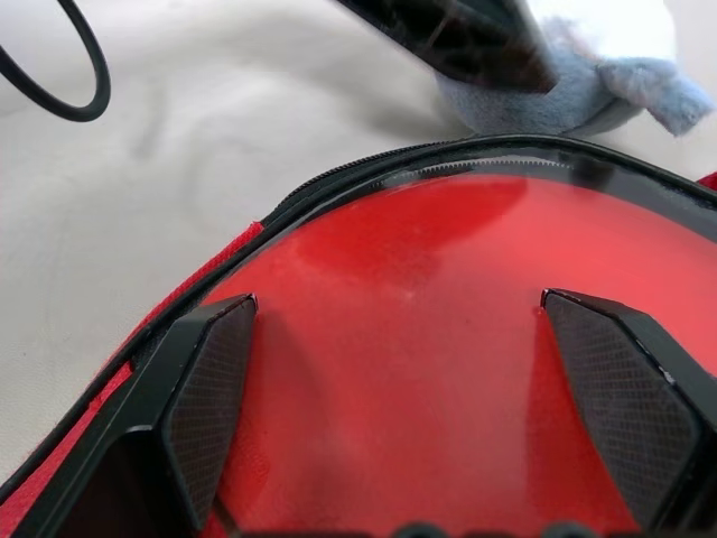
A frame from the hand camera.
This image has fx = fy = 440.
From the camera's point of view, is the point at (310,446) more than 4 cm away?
yes
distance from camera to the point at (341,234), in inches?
4.7 in
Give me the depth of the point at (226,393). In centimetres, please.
8.4 cm
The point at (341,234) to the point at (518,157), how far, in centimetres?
6.0 cm
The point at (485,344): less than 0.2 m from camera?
yes
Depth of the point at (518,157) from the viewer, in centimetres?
13.3 cm
